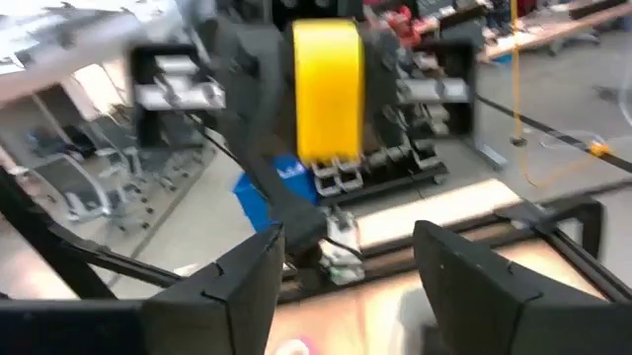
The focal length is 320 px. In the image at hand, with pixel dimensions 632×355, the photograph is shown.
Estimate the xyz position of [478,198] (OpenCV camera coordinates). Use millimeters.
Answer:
(308, 37, 608)

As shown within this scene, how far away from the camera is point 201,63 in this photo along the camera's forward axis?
171 millimetres

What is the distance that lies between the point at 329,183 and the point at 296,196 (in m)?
1.746

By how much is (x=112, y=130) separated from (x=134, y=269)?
4.021 metres

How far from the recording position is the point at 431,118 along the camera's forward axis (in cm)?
18.6

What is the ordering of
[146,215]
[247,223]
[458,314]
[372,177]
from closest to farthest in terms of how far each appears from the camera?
[458,314]
[372,177]
[247,223]
[146,215]

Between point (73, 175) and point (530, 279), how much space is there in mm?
3646

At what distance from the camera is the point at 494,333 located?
0.065 m

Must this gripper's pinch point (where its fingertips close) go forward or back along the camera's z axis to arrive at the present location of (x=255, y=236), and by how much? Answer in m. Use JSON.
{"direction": "back", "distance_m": 0.018}

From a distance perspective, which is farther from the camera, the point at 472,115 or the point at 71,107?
the point at 71,107

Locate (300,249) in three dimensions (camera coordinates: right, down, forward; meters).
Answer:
(-0.026, 0.108, 0.489)

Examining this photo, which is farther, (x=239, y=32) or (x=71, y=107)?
(x=71, y=107)

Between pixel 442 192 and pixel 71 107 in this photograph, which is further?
pixel 71 107

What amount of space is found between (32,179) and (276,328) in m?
3.605

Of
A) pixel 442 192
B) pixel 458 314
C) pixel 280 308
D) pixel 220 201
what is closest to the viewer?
pixel 458 314

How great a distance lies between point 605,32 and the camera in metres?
3.802

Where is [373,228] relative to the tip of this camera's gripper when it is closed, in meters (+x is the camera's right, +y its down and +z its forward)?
(0.101, 0.079, 0.523)

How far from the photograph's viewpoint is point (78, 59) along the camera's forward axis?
4.271 meters

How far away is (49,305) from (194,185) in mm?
4103

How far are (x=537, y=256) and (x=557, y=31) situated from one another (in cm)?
189.2

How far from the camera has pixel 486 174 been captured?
212.2 centimetres

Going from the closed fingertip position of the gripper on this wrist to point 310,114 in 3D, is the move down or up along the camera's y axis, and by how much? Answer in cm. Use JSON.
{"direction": "up", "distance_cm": 3.9}

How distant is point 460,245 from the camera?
83mm

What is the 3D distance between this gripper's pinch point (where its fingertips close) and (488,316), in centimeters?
5.1

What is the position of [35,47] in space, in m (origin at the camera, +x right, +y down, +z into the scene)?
(-3.617, -1.686, 4.046)

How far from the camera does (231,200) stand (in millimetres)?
3089

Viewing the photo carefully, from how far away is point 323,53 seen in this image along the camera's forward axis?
0.309 ft
